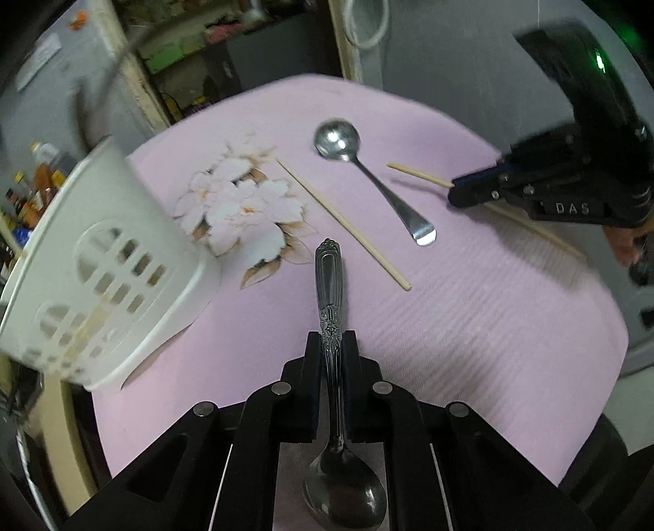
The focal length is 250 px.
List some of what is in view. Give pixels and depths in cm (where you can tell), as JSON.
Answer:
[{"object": "white holder", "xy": [94, 278]}, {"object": "ornate spoon", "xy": [328, 286], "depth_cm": 14.0}]

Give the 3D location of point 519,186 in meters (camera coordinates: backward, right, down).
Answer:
(-0.119, 0.123, -0.057)

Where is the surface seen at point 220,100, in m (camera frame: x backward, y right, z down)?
(-1.197, -0.686, -1.112)

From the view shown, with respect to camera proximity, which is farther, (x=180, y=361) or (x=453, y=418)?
(x=180, y=361)

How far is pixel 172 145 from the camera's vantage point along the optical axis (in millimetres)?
311

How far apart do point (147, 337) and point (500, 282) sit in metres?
0.234

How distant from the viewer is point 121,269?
0.096 meters

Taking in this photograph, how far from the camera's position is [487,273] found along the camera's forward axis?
0.468ft

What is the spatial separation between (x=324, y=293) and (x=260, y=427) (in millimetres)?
87

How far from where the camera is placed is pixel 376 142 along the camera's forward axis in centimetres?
22.4

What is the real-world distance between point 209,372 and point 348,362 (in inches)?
3.92

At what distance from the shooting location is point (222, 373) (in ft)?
0.454

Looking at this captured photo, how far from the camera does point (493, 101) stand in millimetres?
472

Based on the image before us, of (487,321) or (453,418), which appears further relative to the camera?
(487,321)

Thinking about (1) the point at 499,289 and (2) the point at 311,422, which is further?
(1) the point at 499,289

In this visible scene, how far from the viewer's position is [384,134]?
0.750ft

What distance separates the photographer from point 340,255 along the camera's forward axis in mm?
157

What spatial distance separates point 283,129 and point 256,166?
0.077m
